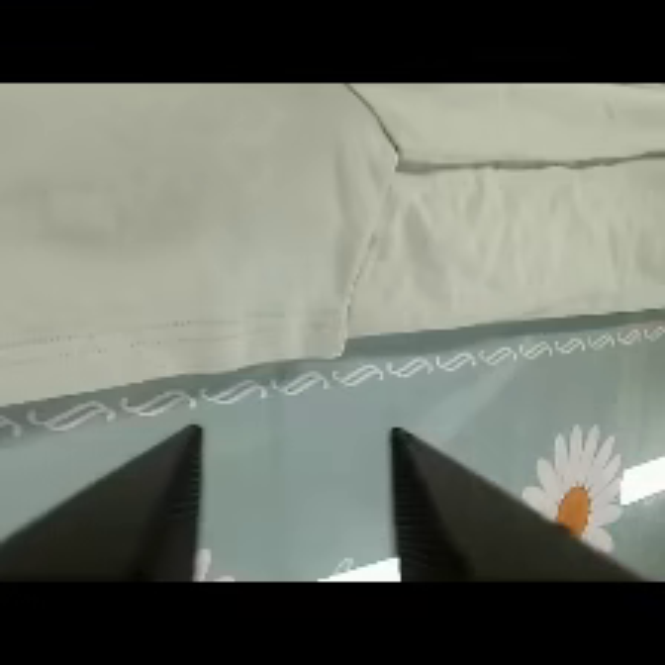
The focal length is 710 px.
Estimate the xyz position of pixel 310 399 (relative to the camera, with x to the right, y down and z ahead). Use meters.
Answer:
(0.000, 0.026, 0.329)

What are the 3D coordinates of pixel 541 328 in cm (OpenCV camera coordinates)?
(13.9, -1.0, 42.8)

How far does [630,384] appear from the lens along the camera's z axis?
49.8 cm

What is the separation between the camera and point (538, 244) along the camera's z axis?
0.417 meters

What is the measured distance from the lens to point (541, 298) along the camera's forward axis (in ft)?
1.393

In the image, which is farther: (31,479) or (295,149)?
(295,149)

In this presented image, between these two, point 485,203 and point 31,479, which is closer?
point 31,479

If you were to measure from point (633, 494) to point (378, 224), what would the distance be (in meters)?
0.314

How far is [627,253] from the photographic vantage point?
1.558ft

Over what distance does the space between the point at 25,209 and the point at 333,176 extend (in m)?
0.137

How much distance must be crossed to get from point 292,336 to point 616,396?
0.910 feet

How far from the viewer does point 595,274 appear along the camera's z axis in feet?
1.492

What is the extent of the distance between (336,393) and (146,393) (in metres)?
0.096

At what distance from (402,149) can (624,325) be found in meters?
0.233

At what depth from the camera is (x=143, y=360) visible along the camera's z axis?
0.277 meters

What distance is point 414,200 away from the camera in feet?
1.161

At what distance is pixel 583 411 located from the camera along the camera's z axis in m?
0.465

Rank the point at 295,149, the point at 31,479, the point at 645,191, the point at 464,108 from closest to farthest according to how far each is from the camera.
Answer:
the point at 31,479 → the point at 295,149 → the point at 464,108 → the point at 645,191

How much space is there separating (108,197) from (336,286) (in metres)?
0.114

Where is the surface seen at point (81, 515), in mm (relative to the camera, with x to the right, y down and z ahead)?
(-27, 20, 83)

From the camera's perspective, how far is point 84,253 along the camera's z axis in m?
0.259

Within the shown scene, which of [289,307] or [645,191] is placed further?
[645,191]

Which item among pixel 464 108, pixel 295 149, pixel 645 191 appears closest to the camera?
pixel 295 149
